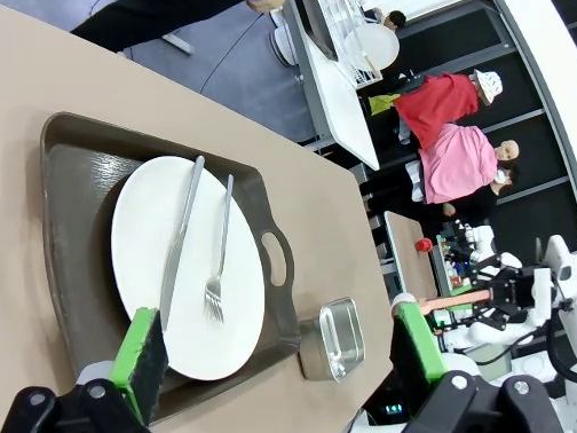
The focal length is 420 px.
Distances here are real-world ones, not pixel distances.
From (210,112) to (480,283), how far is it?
52.2 cm

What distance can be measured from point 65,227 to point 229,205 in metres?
0.243

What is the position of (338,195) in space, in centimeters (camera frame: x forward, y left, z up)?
(107.3, -12.9, 5.4)

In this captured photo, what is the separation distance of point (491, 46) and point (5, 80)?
14.165 feet

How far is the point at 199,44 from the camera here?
237.7 cm

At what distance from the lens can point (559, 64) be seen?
3.191 m

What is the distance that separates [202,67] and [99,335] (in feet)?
7.425

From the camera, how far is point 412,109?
99.23 inches

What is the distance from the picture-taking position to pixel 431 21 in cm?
388.5

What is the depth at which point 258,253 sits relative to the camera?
575 mm

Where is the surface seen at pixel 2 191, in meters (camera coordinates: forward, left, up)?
(0.284, 0.233, 0.018)

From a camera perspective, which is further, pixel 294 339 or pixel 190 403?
pixel 294 339

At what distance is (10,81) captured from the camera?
0.309 metres

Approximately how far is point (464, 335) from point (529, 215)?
2.099 meters

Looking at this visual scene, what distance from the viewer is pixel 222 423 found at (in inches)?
17.34

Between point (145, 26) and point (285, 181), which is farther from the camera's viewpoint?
point (145, 26)

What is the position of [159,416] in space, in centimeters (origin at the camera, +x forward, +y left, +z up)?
(34.3, 11.7, -18.7)

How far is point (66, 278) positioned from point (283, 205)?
0.479 meters

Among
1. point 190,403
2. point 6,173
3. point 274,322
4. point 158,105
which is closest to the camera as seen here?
point 6,173

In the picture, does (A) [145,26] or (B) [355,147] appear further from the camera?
(B) [355,147]

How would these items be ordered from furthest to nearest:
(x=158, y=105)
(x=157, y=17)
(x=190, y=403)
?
(x=157, y=17), (x=158, y=105), (x=190, y=403)

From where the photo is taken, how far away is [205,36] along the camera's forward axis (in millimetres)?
2466

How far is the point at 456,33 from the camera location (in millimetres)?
3773
